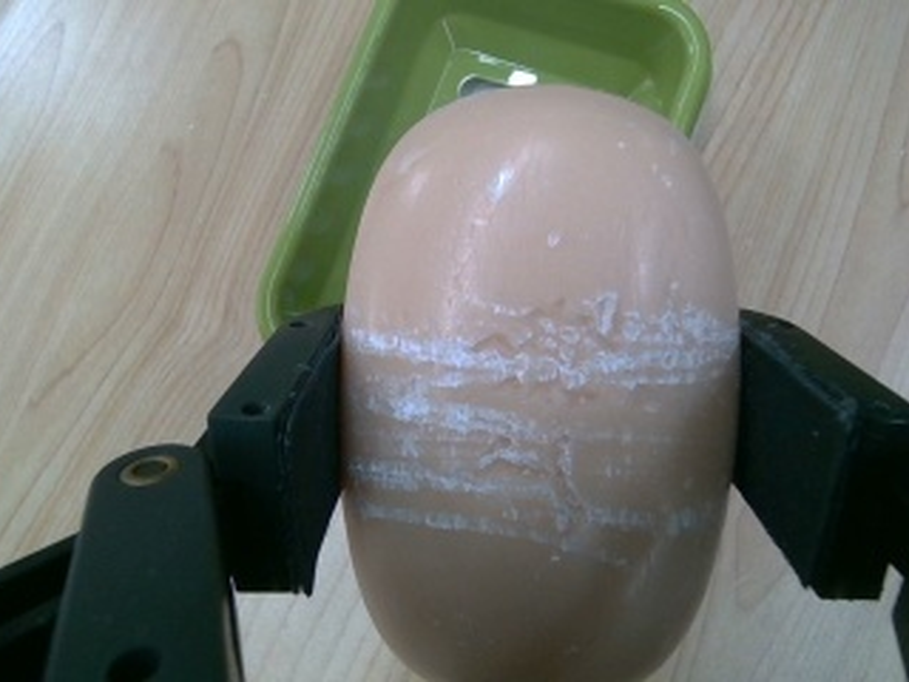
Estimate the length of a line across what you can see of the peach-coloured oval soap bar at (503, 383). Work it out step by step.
Actual size: about 5.1 cm
Edges: (345, 383), (737, 383)
Size in pixels = 737 - 345 = 392 px
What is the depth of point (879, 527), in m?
0.07
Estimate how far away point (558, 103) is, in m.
0.08
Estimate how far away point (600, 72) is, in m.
0.18
